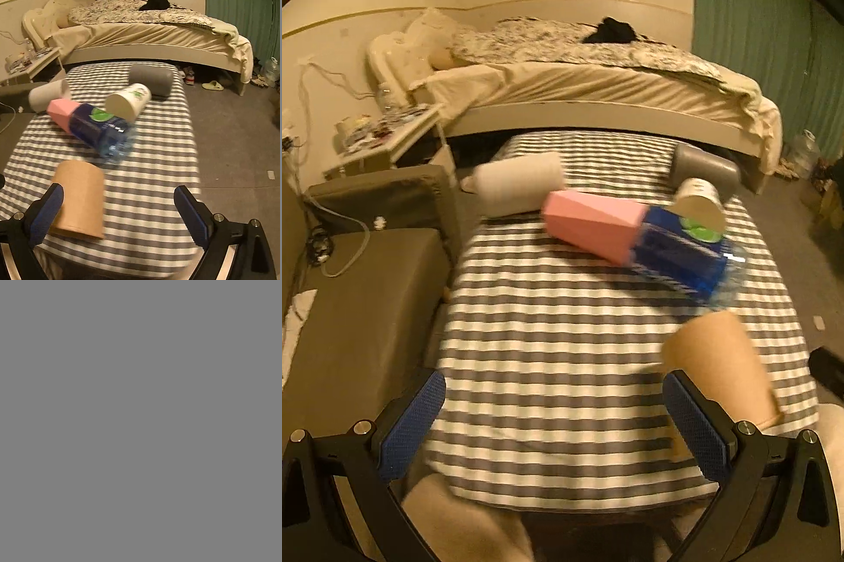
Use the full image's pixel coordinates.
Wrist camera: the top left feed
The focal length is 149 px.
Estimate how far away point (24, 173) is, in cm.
25.1
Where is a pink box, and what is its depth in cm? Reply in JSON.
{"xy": [61, 111], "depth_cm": 26.2}
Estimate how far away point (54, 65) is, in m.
1.14
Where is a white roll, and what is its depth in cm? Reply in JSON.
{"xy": [47, 95], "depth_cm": 31.4}
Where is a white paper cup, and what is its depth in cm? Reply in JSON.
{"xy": [128, 102], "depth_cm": 24.3}
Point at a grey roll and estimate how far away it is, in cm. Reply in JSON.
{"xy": [150, 78], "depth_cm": 30.1}
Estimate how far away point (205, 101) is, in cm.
106.0
